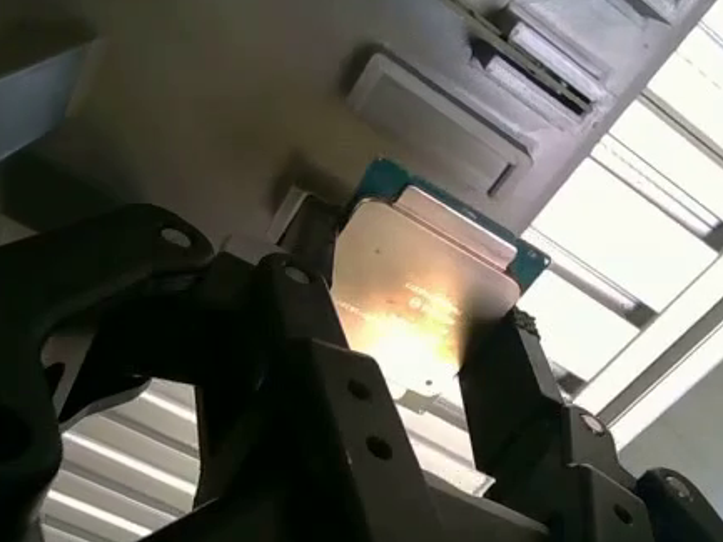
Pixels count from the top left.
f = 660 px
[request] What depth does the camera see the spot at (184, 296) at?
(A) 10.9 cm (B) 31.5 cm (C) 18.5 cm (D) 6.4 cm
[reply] (A) 10.9 cm
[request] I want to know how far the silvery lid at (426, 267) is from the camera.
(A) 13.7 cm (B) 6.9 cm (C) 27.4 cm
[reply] (A) 13.7 cm
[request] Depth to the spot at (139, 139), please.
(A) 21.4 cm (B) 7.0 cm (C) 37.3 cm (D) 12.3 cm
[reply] (A) 21.4 cm
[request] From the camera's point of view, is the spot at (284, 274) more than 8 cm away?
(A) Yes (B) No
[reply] (A) Yes
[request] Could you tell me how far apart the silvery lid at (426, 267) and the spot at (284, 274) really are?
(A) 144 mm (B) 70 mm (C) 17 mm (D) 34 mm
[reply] (D) 34 mm
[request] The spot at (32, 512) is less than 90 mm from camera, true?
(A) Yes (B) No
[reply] (A) Yes
